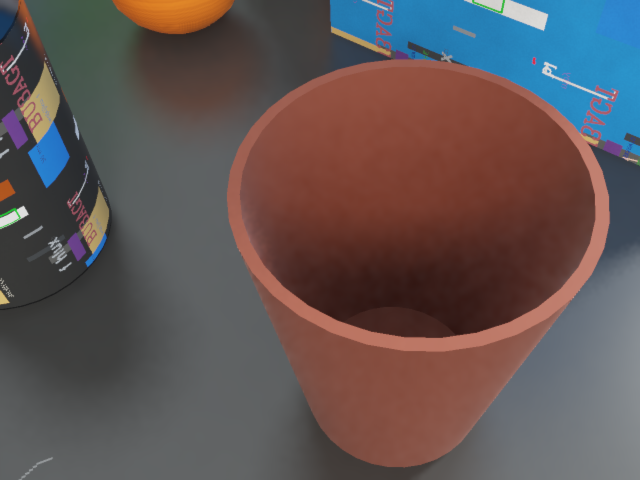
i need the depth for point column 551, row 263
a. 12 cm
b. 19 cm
b
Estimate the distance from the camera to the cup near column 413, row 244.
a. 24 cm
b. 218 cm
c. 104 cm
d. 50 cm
a
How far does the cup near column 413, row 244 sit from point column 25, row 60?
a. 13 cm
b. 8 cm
a
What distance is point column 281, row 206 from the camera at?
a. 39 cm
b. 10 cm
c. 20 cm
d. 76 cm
c
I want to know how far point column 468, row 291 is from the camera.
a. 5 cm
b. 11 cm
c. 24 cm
c
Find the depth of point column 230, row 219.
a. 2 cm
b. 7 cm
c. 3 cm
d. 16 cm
d
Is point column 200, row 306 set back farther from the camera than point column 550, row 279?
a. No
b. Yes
b
